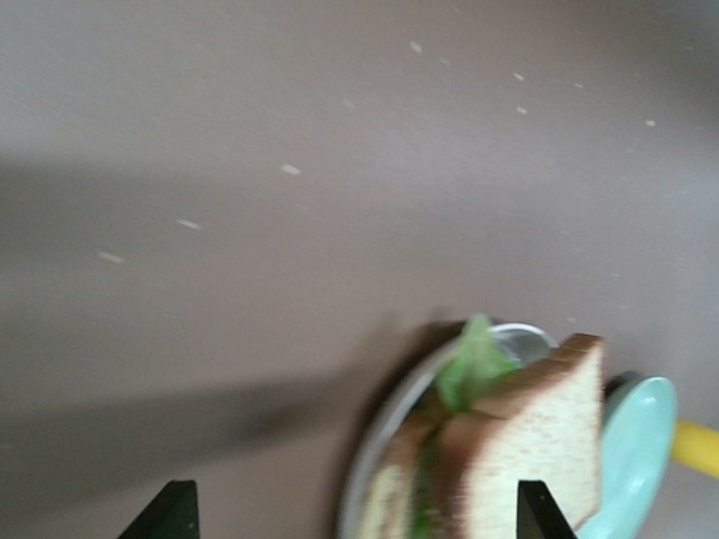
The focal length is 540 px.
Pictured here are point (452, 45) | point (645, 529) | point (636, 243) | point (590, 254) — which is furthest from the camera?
point (645, 529)

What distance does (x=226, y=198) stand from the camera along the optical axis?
207 mm

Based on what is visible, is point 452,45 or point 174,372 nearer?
point 174,372

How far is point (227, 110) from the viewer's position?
0.660ft

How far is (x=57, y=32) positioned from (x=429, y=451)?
21.5 centimetres

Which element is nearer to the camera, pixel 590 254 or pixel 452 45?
pixel 452 45

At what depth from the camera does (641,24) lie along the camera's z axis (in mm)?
383

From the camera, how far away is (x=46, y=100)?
0.17m

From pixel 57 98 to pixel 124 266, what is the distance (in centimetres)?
5.6

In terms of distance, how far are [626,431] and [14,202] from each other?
0.54 metres

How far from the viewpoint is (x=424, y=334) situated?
29.6 centimetres

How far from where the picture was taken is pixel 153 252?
0.19 m

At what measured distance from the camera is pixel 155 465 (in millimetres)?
210

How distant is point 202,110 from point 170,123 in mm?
13

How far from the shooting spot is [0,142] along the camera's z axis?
16.1cm

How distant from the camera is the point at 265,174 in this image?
0.22 meters

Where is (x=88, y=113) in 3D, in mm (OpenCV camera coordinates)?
(-83, -48, 173)

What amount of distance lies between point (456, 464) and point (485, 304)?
0.12m

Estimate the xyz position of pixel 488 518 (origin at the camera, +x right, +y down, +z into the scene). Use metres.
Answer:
(0.058, 0.111, 0.233)

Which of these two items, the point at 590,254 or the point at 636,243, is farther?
the point at 636,243

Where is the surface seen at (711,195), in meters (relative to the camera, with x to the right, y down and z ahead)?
(0.376, -0.079, 0.553)

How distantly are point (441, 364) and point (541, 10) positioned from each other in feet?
0.69

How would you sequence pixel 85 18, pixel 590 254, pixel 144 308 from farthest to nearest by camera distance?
pixel 590 254
pixel 144 308
pixel 85 18
